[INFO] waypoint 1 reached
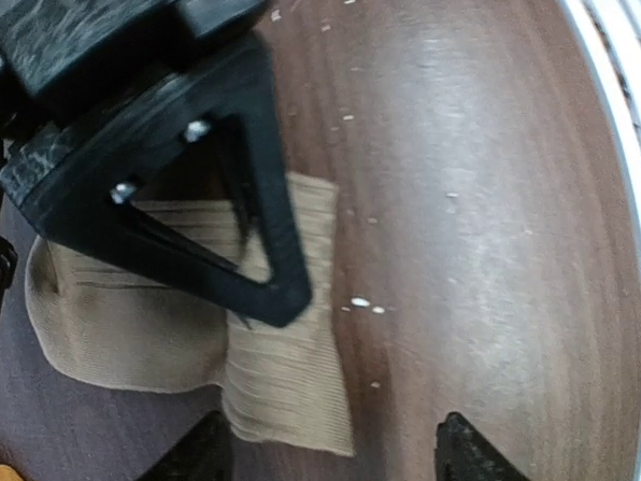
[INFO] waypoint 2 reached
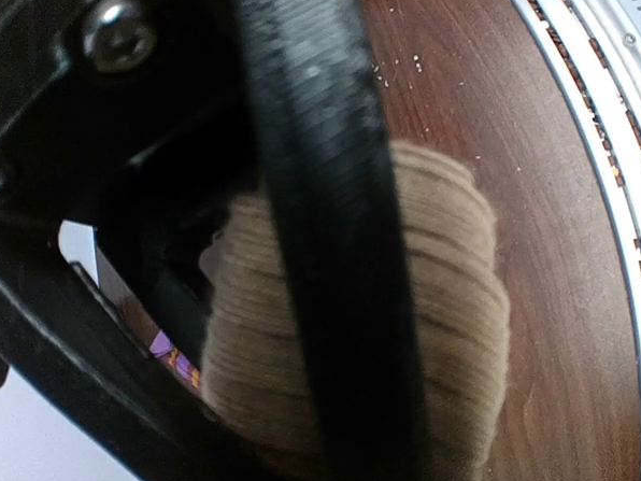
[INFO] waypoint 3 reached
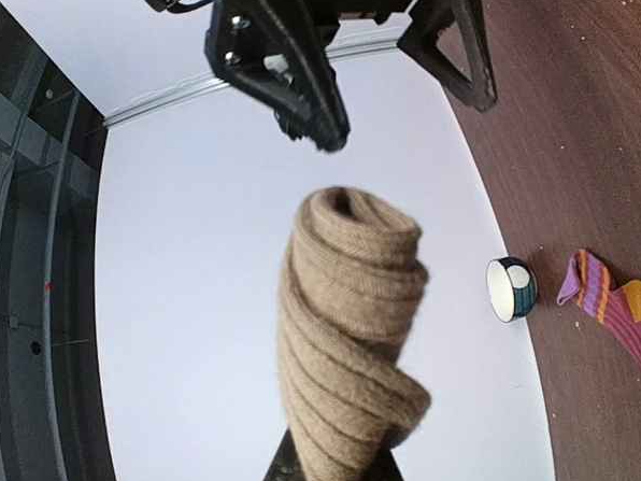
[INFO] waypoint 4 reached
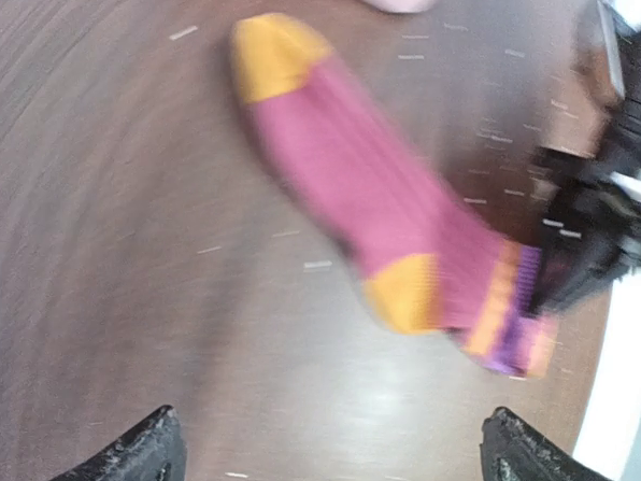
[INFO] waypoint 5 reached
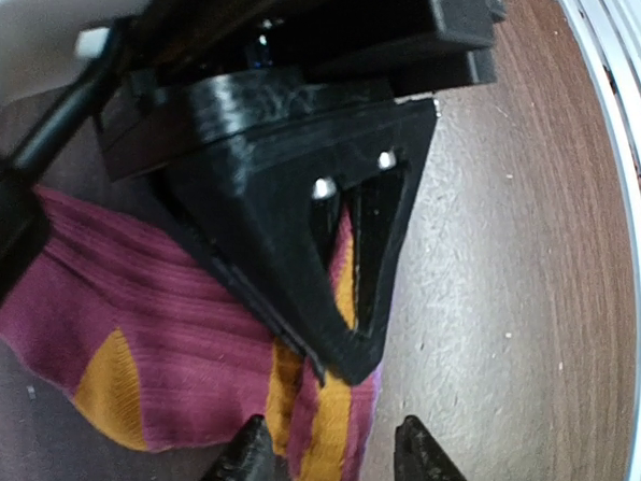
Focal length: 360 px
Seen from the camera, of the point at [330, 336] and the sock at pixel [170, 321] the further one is the sock at pixel [170, 321].
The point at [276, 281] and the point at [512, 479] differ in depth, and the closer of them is the point at [276, 281].
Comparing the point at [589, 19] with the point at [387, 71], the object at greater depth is the point at [589, 19].
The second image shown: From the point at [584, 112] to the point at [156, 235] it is 29.0 cm.
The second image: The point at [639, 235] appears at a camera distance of 19.1 cm.
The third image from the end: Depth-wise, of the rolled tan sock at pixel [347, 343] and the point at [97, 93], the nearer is the rolled tan sock at pixel [347, 343].
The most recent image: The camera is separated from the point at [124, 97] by 6.3 cm.
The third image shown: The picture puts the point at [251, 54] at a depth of 13.7 cm.
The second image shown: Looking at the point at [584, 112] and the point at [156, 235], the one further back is the point at [584, 112].
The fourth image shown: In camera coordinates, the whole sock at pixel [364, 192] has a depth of 19.7 cm.
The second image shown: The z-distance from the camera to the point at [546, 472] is 21.2 cm.
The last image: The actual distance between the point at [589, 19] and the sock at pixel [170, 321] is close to 28.1 cm.
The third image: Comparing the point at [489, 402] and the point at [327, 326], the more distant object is the point at [489, 402].
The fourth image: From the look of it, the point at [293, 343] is 18.0 cm from the camera.
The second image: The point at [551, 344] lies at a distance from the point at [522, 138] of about 15.7 cm.
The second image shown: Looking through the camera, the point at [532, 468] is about 21.9 cm away.
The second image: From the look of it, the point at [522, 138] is 24.0 cm from the camera.
